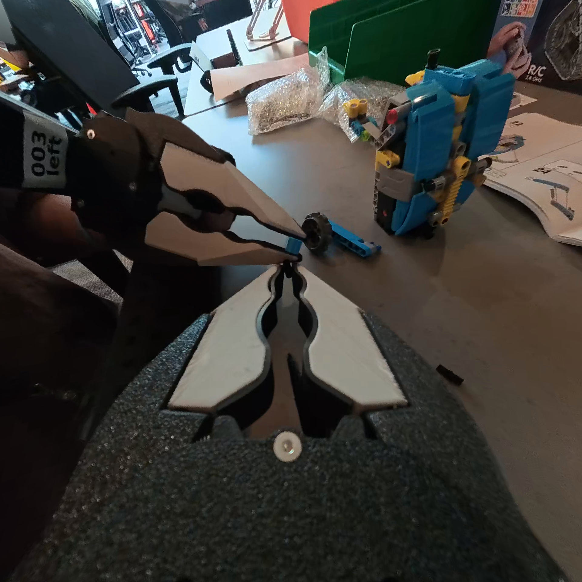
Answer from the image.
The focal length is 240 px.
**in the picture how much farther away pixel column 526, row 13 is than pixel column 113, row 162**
~16.2 centimeters

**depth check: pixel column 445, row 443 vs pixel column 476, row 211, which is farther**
Pixel column 476, row 211

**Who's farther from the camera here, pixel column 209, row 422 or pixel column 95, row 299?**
Pixel column 95, row 299

